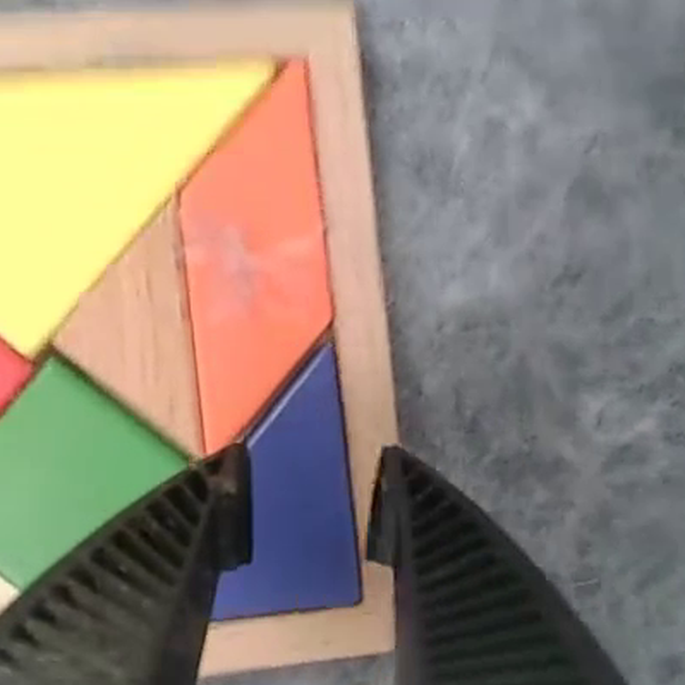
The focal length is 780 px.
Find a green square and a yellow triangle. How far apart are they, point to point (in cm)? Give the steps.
Green square: at (52, 476), depth: about 14.2 cm
Yellow triangle: at (9, 167), depth: about 14.3 cm
Difference in the image plane: about 5.7 cm
Depth difference = 14.3 - 14.2 = 0.1 cm
Distance = sqrt(difference in the image plane^2 + depth difference^2) = sqrt(5.7^2 + 0.1^2) = 5.7 cm
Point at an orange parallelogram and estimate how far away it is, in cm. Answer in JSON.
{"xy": [258, 270], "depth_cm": 14.7}
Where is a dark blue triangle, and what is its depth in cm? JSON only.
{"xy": [303, 527], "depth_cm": 14.8}
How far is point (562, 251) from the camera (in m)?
0.155
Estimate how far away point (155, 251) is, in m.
0.145
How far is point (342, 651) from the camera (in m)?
0.147
